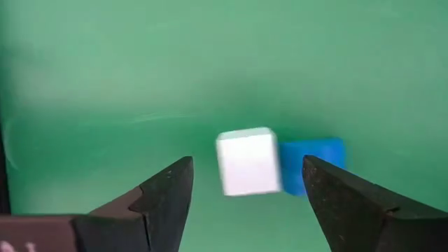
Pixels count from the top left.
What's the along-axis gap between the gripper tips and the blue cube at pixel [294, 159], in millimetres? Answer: About 17 millimetres, forward only.
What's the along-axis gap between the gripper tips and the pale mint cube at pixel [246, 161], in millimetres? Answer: About 9 millimetres, forward only.
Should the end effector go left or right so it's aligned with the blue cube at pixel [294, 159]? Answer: Right, as far as I can tell.
